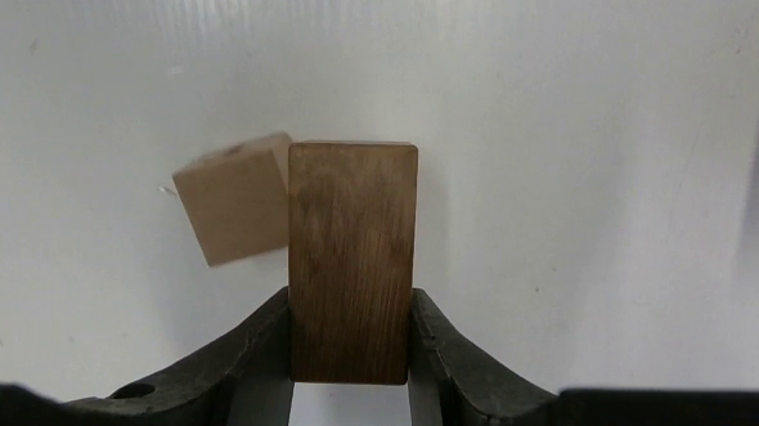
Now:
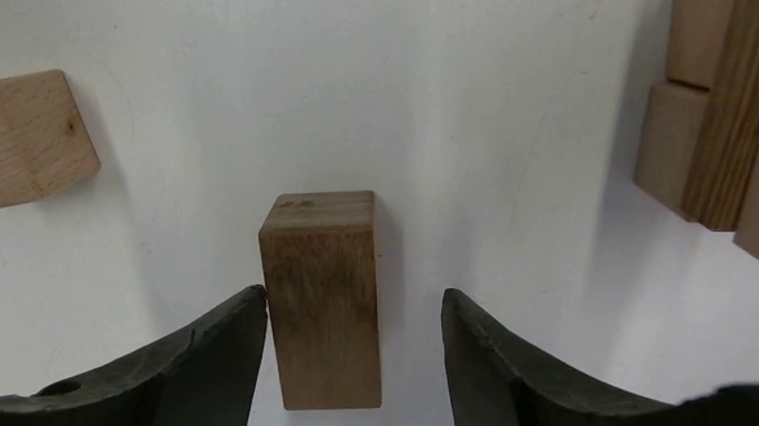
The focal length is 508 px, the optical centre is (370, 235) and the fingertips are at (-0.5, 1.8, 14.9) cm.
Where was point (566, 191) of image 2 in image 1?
[716, 198]
